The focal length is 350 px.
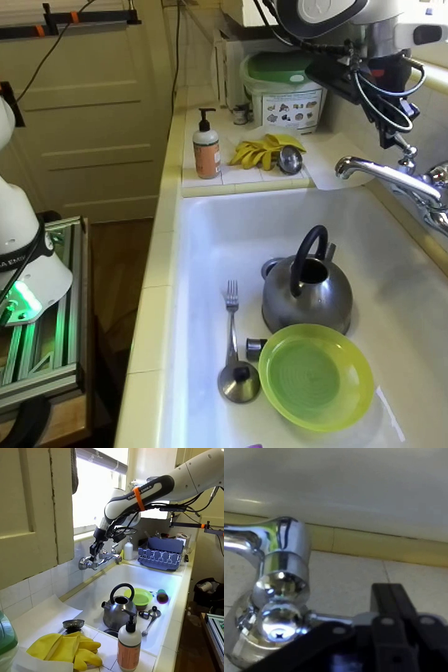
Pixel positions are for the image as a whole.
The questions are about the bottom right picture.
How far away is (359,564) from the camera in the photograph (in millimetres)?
365

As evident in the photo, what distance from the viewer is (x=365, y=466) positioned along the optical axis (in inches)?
13.76

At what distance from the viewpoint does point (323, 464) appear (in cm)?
34.4

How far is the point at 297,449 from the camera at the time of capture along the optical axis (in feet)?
1.098

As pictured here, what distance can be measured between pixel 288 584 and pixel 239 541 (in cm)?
4.6

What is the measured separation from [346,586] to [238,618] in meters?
0.121

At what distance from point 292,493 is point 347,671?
0.868 feet

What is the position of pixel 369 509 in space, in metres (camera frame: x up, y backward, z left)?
(0.054, -0.374, -0.035)

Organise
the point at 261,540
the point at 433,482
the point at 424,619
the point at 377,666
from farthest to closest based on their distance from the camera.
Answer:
the point at 433,482 > the point at 261,540 > the point at 424,619 > the point at 377,666

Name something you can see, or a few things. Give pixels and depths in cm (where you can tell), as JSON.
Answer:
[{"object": "lever", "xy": [329, 618]}, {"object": "valve", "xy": [283, 563], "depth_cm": 18.1}, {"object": "round wall plate", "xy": [233, 641], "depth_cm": 23.9}, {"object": "sink", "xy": [358, 467], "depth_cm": 34.9}]

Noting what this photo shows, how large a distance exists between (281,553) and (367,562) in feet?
0.640

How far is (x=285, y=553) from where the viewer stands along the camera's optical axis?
0.616ft

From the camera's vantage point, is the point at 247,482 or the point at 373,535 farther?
the point at 373,535

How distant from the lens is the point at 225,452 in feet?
1.084

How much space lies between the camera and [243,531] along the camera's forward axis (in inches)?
7.79

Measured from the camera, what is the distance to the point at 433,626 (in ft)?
0.411

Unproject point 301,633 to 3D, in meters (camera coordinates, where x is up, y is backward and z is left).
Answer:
(-0.034, -0.157, 0.016)

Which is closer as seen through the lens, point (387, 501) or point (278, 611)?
point (278, 611)
